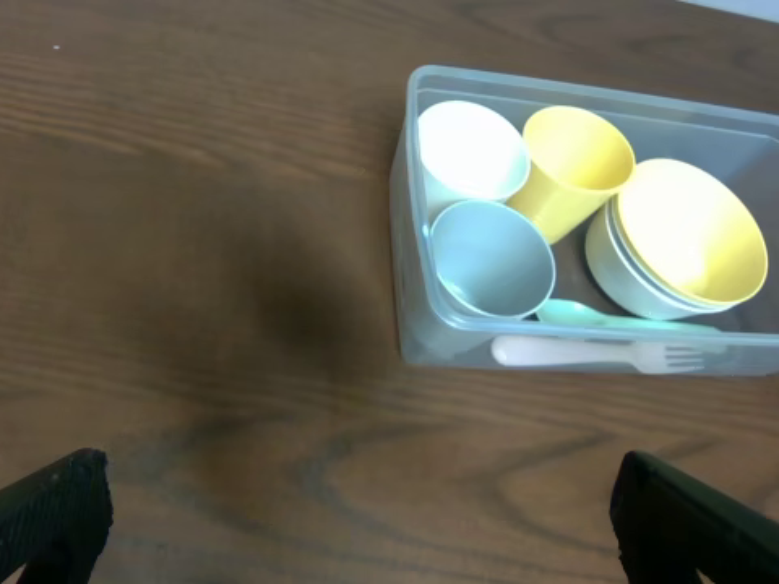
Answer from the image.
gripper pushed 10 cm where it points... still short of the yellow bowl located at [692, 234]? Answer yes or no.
yes
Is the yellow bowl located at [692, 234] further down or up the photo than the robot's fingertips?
up
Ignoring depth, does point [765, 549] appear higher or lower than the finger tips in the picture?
lower
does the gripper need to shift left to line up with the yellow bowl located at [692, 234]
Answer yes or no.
no
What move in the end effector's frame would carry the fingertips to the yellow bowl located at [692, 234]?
right by 25.8 cm, down by 6.3 cm, forward by 30.8 cm
